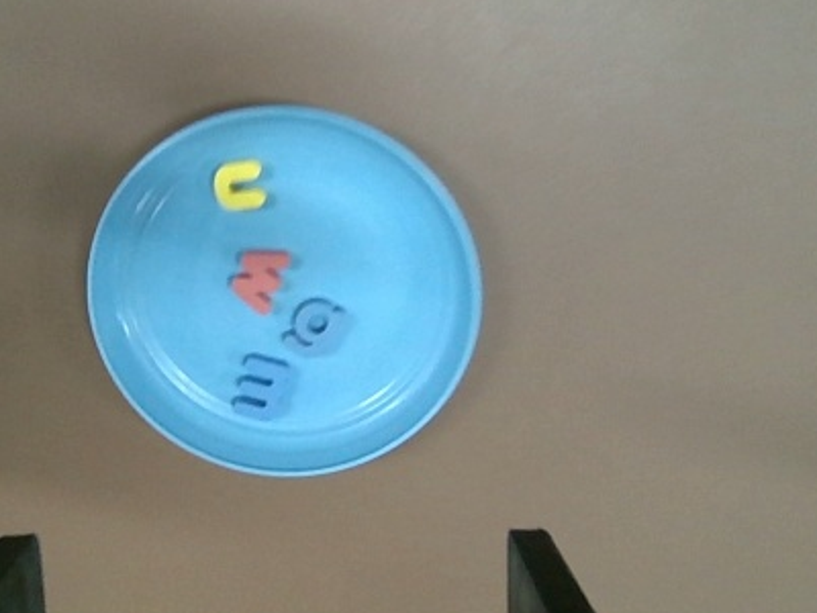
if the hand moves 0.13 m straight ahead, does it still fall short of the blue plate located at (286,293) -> Yes.
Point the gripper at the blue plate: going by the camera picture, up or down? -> Up.
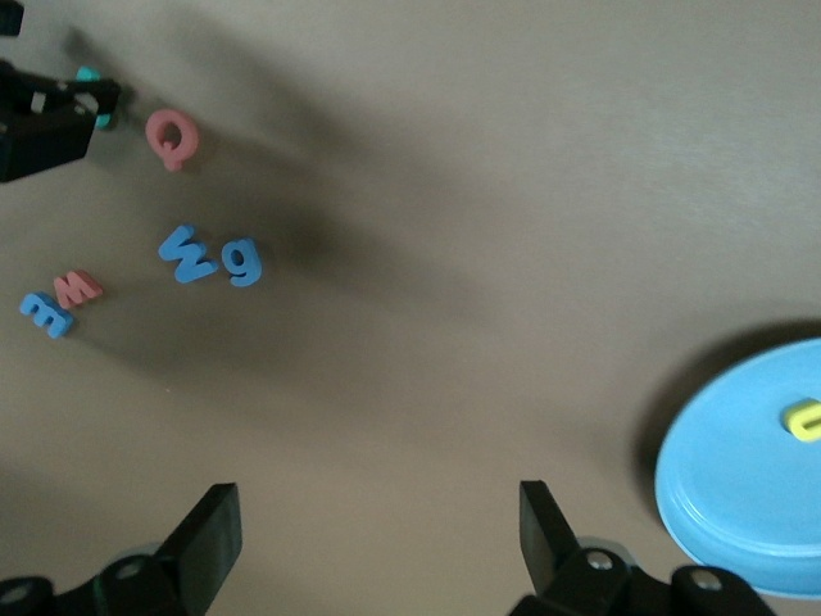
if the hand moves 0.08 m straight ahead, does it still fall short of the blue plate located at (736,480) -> Yes.
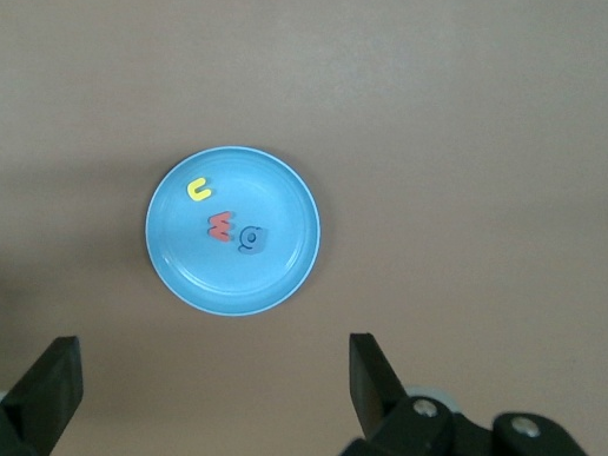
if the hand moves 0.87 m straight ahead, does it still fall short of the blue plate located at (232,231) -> No.
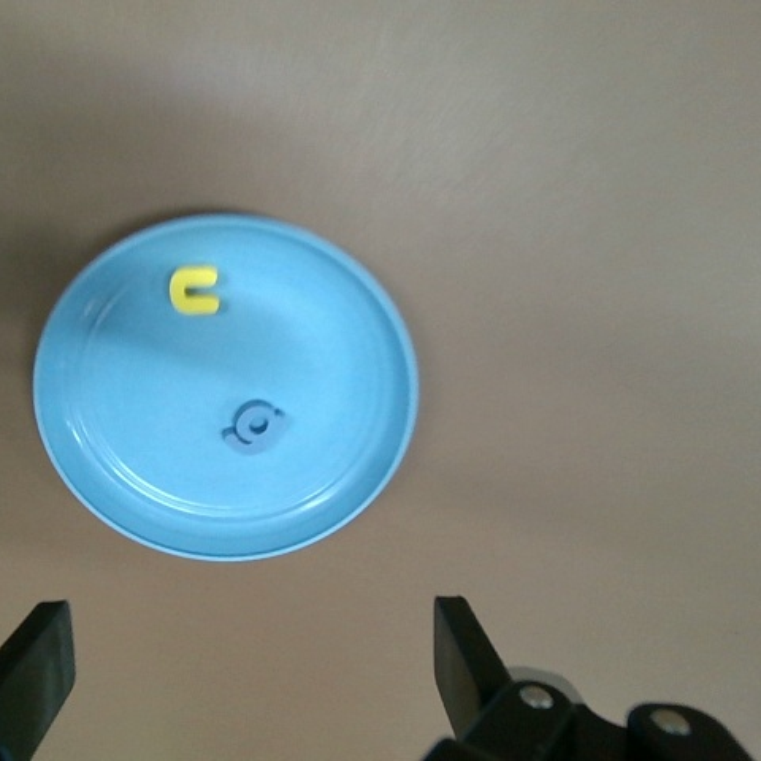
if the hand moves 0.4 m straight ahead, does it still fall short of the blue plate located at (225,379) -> No.
